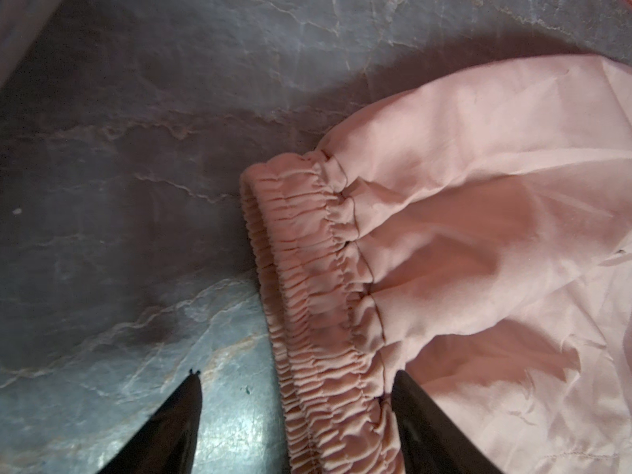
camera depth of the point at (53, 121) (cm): 8.8
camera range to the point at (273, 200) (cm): 9.9
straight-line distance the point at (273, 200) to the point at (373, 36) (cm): 10.6
